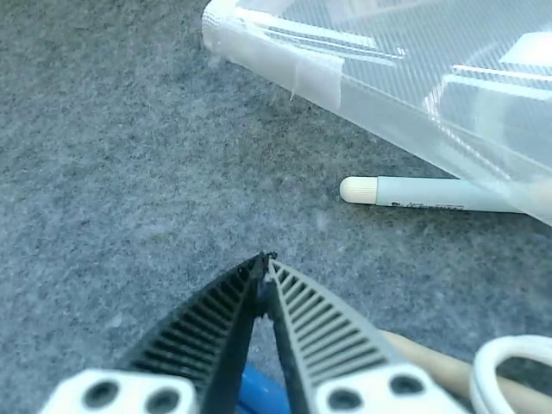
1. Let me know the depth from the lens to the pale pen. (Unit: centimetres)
17.8
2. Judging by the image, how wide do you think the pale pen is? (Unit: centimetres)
1.3
